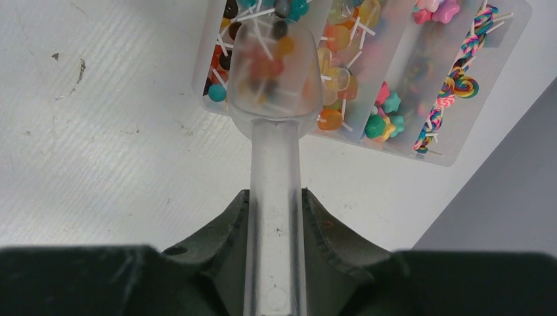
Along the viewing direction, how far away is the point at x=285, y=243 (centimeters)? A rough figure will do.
12 centimeters.

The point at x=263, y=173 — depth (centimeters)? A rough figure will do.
14 centimeters.

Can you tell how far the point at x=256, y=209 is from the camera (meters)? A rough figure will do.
0.13 meters.

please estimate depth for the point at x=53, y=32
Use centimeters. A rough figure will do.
19 centimeters.

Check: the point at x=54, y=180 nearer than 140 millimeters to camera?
No.

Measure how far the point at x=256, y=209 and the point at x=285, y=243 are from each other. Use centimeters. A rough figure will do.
2 centimeters.

